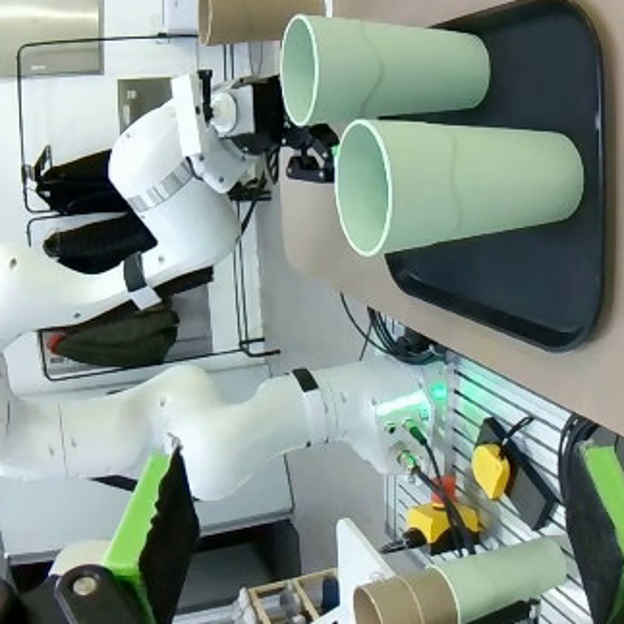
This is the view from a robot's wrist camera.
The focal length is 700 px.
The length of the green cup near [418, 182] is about 0.17 meters.
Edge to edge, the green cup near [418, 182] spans 0.07 meters.
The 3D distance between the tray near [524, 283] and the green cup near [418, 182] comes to 0.19 meters.
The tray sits 0.56 meters from the camera.
